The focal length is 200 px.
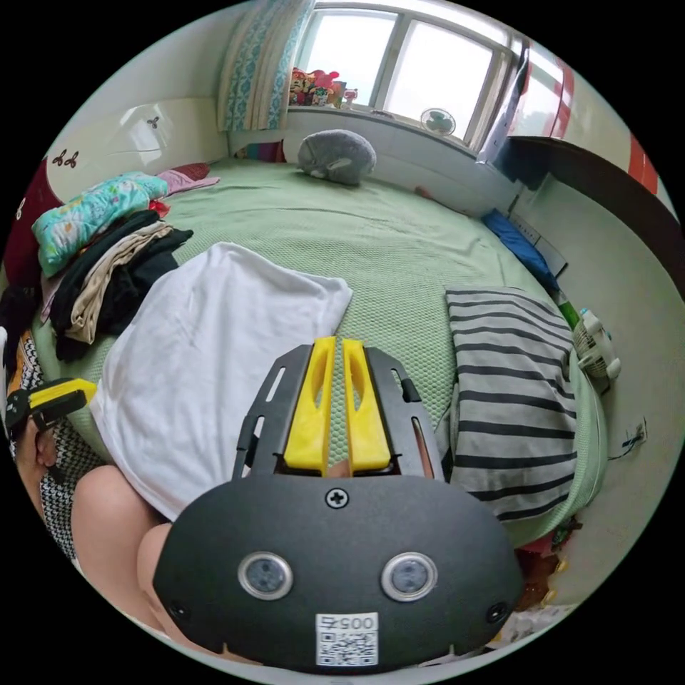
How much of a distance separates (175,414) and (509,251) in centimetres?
140.0

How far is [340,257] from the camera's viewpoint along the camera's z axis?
378 millimetres

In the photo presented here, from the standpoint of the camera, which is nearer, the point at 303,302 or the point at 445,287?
the point at 303,302

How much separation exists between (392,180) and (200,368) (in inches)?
60.56

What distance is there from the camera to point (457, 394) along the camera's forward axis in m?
0.207

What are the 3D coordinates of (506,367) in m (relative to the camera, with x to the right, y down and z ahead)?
(0.203, 0.026, 0.198)

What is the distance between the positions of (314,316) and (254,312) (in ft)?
0.282

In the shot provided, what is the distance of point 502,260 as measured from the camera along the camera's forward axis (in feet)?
2.143

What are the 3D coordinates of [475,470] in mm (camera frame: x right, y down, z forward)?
(129, 122, 147)

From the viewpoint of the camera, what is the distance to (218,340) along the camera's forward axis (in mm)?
229

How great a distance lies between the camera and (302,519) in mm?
39

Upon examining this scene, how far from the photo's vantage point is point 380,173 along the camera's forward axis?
104.9cm

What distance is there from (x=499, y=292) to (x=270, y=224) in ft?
1.710

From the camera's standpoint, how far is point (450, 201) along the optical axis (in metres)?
1.079

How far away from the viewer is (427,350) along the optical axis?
0.274 m

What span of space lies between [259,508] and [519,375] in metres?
0.280

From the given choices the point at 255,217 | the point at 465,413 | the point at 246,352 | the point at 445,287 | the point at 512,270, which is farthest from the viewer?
the point at 512,270

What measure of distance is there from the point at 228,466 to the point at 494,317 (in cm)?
39.3

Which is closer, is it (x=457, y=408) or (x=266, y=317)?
(x=457, y=408)

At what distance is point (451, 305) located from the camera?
313 mm

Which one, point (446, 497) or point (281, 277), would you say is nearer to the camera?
point (446, 497)

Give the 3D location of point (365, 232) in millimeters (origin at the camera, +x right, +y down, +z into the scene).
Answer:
(56, -296, 470)

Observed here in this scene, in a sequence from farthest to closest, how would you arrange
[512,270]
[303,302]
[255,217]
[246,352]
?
[512,270] → [255,217] → [303,302] → [246,352]
